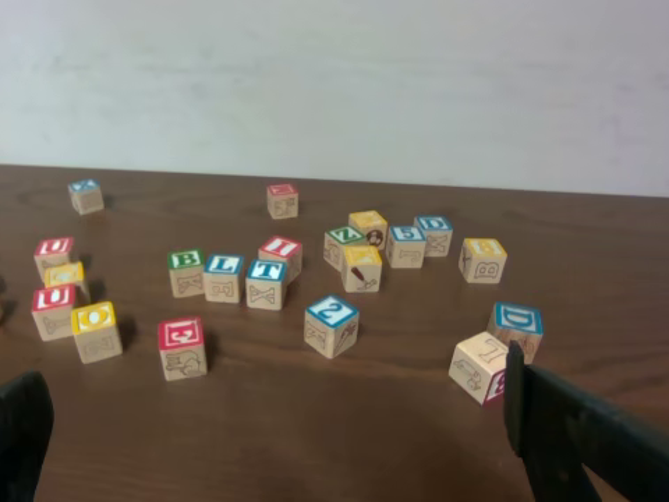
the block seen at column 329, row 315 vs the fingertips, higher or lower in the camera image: Higher
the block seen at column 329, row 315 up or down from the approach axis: Down
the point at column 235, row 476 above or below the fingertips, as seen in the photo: Below
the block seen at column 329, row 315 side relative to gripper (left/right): Right
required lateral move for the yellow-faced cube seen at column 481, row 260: Right
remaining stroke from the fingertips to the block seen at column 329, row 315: 8.1 inches
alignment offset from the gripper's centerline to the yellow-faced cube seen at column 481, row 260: Right: 7.2 inches and down: 4.1 inches
